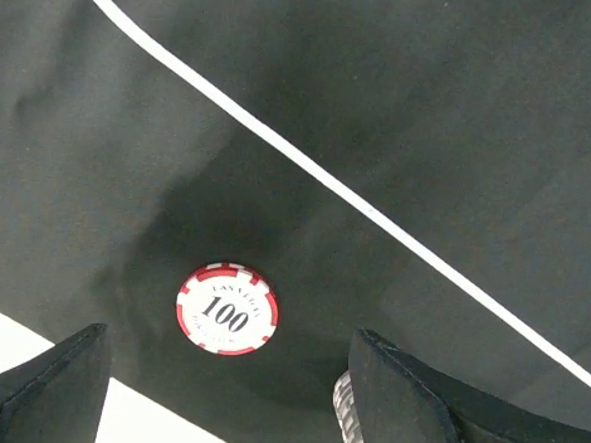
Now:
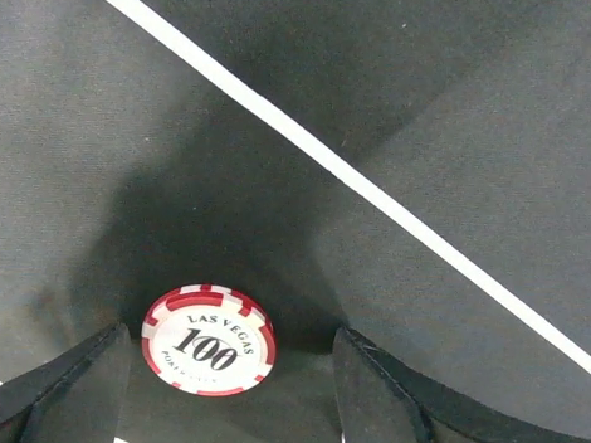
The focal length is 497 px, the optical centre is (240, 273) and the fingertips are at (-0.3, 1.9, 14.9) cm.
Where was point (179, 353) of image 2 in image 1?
[205, 317]
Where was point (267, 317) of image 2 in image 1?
[271, 287]
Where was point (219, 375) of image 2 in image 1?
[234, 336]
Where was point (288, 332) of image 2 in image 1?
[288, 300]
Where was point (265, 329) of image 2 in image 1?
[270, 295]
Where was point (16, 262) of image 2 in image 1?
[87, 247]
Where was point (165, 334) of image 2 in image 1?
[194, 301]
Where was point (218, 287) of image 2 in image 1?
[235, 264]
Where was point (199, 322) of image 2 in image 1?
[220, 291]
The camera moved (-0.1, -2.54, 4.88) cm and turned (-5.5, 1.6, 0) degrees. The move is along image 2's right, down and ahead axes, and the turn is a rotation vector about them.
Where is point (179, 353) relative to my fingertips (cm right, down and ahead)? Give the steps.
In image 1: (205, 317)
Lens distortion: small
Corrected for the turn = (205, 317) rotated by (5.5, -1.6, 0) degrees = (191, 269)
Shift in y = 269 − 353 = -84 px
Pixels from centre = 269 − 273 = -4 px
Depth = (focal length × move down − pixels from centre × move ahead) / shift = (497 × (-2.54) − (-4) × 4.88) / (-84) = (-1262.38 − (-19.52)) / (-84) = -1242.86 / (-84) = 14.8 cm
Right of the camera = (x − centre x) × depth / focal length = (179 − 240) × 14.8 / 497 = -1.8 cm
Down from the camera = (y − centre y) × depth / focal length = (353 − 273) × 14.8 / 497 = 2.4 cm
Offset = (right, down, depth) − fingertips = (-1.8, 2.4, 14.8) − (-0.3, 1.9, 14.9) = (-1.5, 0.5, -0.1) cm
If I closed now, would that point be between the fingertips? yes
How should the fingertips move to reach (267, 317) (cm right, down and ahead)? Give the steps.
In image 1: (271, 287)
Lens distortion: small
Corrected for the turn = (271, 287) rotated by (5.5, -1.6, 0) degrees = (257, 239)
Shift in y = 239 − 317 = -78 px
Pixels from centre = 239 − 273 = -34 px
Depth = (focal length × move down − pixels from centre × move ahead) / shift = (497 × (-2.54) − (-34) × 4.88) / (-78) = (-1262.38 − (-165.92)) / (-78) = -1096.46 / (-78) = 14.1 cm
Right of the camera = (x − centre x) × depth / focal length = (267 − 240) × 14.1 / 497 = 0.8 cm
Down from the camera = (y − centre y) × depth / focal length = (317 − 273) × 14.1 / 497 = 1.2 cm
Offset = (right, down, depth) − fingertips = (0.8, 1.2, 14.1) − (-0.3, 1.9, 14.9) = (1.1, -0.7, -0.8) cm
If I closed now, would that point be between the fingertips? maybe
